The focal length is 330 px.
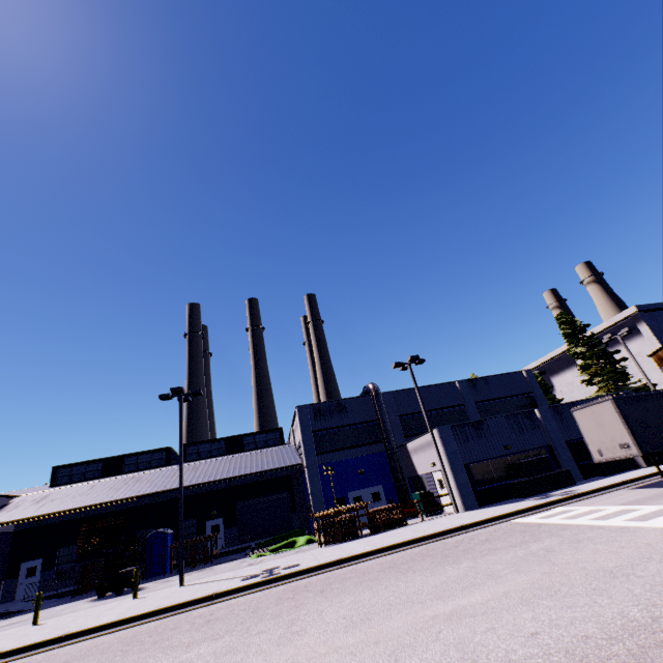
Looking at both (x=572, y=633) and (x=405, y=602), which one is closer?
(x=572, y=633)

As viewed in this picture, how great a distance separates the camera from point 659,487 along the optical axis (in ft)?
49.8

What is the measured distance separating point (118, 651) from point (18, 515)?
75.8 feet

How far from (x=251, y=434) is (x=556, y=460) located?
28.7m

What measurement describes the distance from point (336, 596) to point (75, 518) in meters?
30.8

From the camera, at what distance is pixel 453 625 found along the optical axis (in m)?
6.33

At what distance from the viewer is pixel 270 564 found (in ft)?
55.2

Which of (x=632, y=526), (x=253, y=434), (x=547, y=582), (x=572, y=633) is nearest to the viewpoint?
(x=572, y=633)

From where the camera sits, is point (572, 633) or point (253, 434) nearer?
point (572, 633)

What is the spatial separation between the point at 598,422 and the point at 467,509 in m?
8.61

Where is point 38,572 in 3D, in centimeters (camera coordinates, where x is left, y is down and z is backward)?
(2388, 1965, -2705)

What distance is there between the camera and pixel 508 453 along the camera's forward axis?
72.4ft

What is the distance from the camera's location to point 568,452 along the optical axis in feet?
74.0

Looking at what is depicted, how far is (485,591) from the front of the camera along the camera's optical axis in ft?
25.1

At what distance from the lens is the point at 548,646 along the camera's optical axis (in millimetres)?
4945

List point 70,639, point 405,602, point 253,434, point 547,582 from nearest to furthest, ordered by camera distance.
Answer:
point 547,582
point 405,602
point 70,639
point 253,434

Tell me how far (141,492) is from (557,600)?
28458 mm

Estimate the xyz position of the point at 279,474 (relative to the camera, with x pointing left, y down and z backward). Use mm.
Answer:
(5237, 14364, -33188)

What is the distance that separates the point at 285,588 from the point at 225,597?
2.54 metres

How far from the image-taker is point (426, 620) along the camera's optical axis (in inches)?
269

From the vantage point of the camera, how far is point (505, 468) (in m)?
21.7

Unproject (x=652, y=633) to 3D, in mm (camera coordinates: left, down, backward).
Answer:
(-4549, 4284, -4703)

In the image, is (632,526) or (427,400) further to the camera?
(427,400)
